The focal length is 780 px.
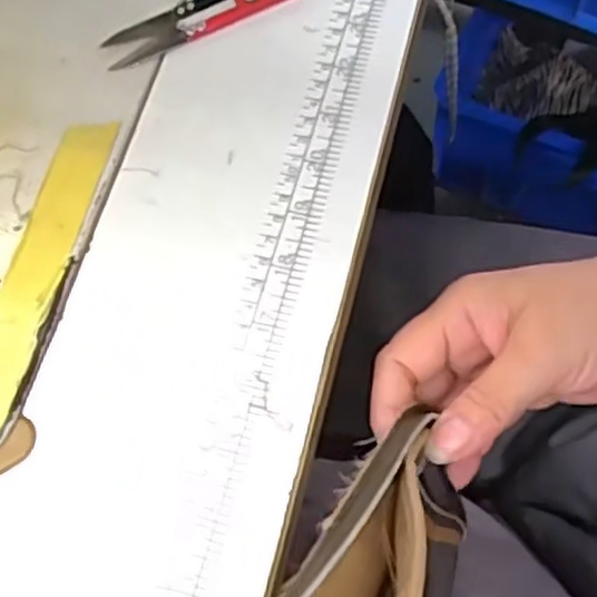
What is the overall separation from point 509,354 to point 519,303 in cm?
2.1

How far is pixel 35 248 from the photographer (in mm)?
328

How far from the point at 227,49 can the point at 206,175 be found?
0.212 ft

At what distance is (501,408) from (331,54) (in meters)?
0.174

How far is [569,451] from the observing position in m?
0.422

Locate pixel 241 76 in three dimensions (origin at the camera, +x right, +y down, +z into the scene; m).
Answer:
(-0.026, -0.101, 0.348)

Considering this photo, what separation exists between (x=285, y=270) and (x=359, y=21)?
0.129 m

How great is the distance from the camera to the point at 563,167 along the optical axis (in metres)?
0.801

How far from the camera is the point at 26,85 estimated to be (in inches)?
14.00

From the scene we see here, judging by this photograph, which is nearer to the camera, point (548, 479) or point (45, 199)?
point (45, 199)

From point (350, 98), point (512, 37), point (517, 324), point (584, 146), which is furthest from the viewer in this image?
point (512, 37)

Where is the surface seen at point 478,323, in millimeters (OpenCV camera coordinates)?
(73, 10, 321)

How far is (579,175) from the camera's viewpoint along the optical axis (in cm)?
79.7

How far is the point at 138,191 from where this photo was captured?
0.334 metres

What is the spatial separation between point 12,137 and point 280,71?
125 mm

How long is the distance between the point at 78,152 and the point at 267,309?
115 millimetres

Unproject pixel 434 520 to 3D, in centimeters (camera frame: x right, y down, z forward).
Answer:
(5.3, 8.6, 31.0)

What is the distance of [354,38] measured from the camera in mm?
356

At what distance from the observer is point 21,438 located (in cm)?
30.2

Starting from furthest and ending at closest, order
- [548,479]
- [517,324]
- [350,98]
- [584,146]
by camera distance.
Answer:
[584,146]
[548,479]
[350,98]
[517,324]

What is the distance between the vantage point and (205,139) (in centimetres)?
33.8

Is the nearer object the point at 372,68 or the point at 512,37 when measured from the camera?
the point at 372,68

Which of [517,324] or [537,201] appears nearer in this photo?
[517,324]
